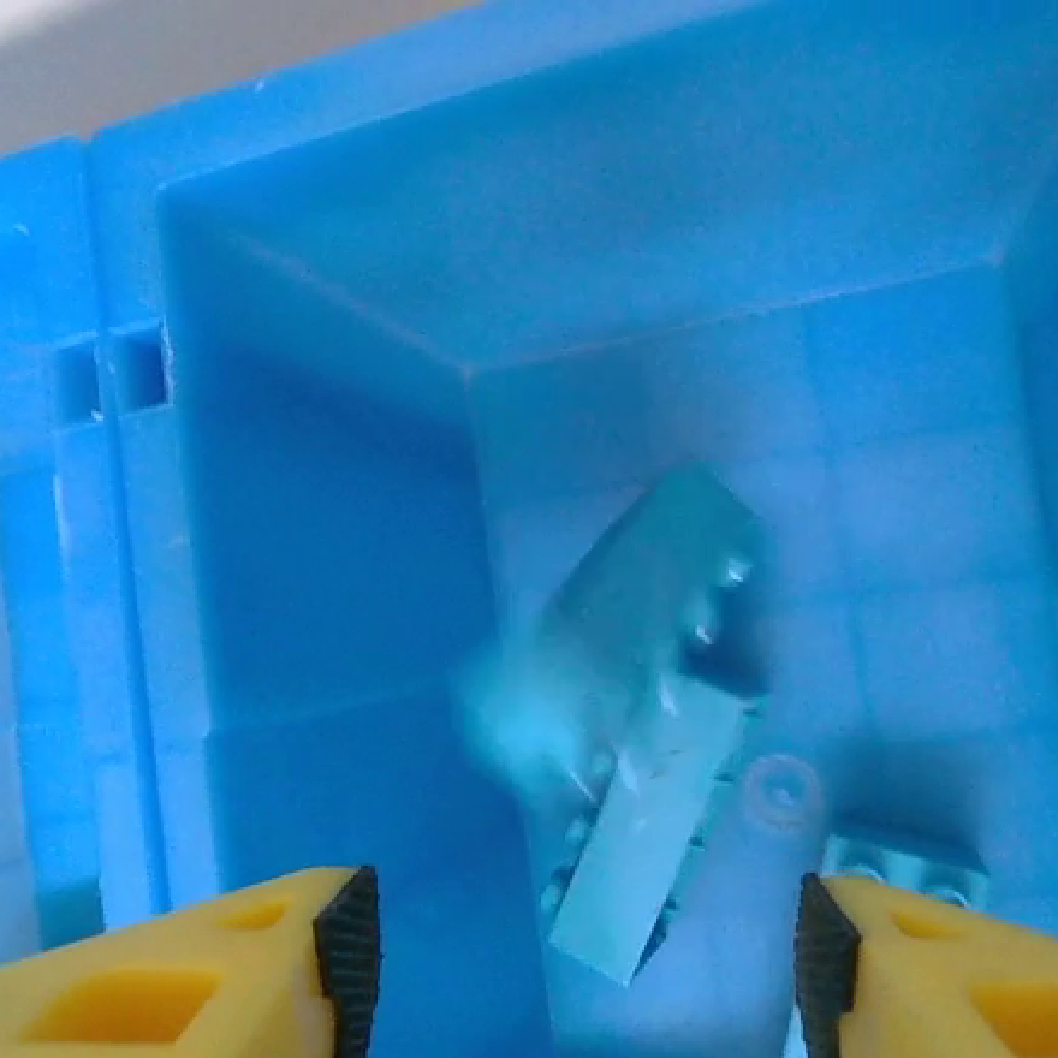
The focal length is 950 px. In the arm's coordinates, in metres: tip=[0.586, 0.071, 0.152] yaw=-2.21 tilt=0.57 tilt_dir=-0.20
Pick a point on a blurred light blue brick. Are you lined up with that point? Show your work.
Blurred light blue brick: at (640, 698)
Spot straight below the gripper: (713, 770)
Gap right in the picture ≈ -0.015 m
Gap up in the picture ≈ 0.013 m
Picture right, in the arm's axes = (cos(yaw), sin(yaw)) = (cos(-2.21), sin(-2.21)) = (-0.597, -0.803)
Picture up, in the arm's axes = (-sin(yaw), cos(yaw)) = (0.803, -0.597)
Move = gap right × picture right + gap up × picture up = -0.015 × (-0.597, -0.803) + 0.013 × (0.803, -0.597) = (0.019, 0.004) m
New position = tip + move = (0.586, 0.071) + (0.019, 0.004) = (0.605, 0.075) m
Distance to move = √(0.019² + 0.004²) = 0.019 m
Lined up (within 0.02 m)? 0.019 < 0.02, so yes
